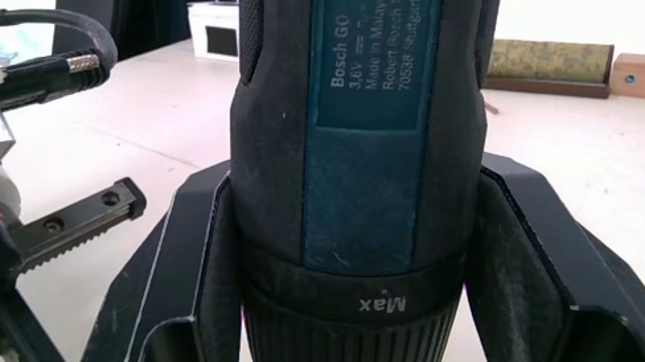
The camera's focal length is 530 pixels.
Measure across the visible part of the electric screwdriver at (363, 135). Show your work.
True size ~ 3.4 cm
Opposite edges: (232, 132), (484, 139)
Apparent size = sqrt((484 - 232)**2 + (139 - 132)**2) = 252 px
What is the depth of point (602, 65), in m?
0.504
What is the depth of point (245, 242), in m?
0.078
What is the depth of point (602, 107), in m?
0.475
